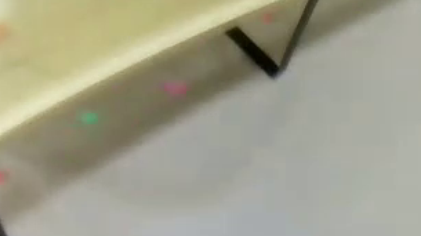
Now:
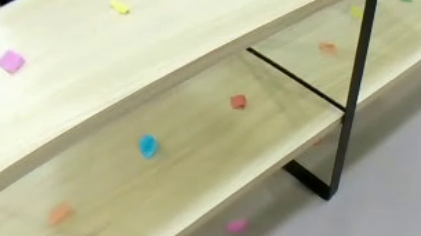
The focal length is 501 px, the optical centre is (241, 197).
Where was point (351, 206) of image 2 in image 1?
[298, 90]
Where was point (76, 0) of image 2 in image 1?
out of view
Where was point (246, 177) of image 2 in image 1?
[207, 23]
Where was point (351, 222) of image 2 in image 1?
[296, 104]
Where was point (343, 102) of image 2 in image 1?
out of view
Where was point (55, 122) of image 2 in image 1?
out of view
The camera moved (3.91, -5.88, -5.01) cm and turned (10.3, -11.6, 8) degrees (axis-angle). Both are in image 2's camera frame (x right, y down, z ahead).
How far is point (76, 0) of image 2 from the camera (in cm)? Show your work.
Same point in image 1: out of view, so can't triangulate
Estimated depth ≈ 39.6 cm
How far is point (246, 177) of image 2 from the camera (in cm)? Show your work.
Same point in image 1: (207, 23)
Lens distortion: too large to triangulate
Estimated depth ≈ 50.9 cm
